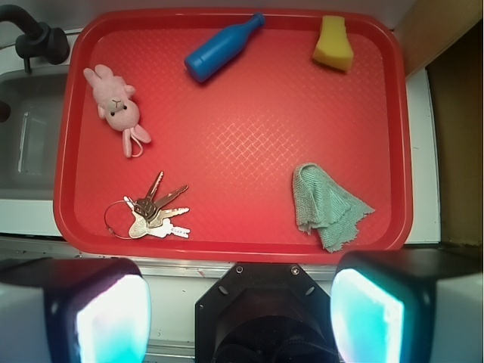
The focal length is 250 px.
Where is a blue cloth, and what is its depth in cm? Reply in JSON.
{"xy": [327, 206], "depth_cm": 26.8}
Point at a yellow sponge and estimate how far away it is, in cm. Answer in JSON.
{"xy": [333, 44], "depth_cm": 29.2}
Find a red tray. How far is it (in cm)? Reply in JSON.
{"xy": [228, 243], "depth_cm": 28.7}
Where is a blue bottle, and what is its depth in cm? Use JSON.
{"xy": [221, 49], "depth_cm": 28.9}
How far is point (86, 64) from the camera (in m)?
0.307
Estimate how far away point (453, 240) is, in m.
0.275
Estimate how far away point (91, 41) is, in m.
0.307
